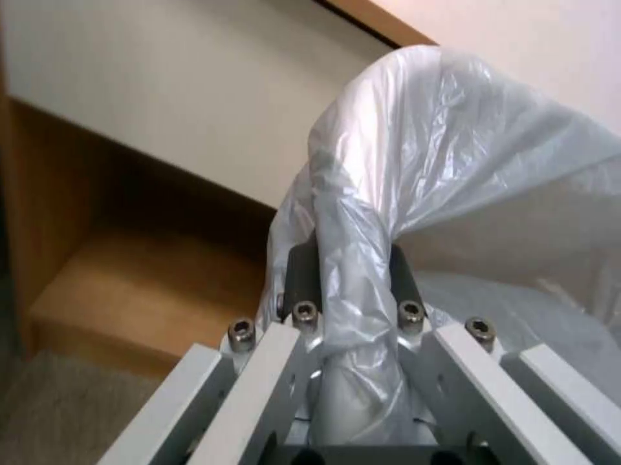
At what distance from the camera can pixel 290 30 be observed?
0.800 feet

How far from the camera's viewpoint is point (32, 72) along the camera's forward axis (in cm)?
25.3

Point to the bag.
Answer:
[414,168]

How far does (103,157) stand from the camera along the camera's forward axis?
452 mm

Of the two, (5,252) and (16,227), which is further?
(5,252)

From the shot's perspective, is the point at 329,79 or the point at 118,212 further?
the point at 118,212

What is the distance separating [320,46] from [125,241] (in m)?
0.394

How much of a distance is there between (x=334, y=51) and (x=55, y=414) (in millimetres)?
443

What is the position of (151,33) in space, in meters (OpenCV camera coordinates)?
(-0.124, -0.116, 0.243)

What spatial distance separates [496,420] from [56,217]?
1.529 ft

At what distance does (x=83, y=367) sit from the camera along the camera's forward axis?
1.353ft

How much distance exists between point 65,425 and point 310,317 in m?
0.430

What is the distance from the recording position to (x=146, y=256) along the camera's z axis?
48.1 cm

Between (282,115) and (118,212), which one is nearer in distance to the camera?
(282,115)

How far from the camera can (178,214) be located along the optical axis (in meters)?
0.567

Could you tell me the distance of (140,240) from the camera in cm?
49.4

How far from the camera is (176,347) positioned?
41.2 cm

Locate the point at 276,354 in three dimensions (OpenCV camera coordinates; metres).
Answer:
(-0.009, 0.024, 0.082)
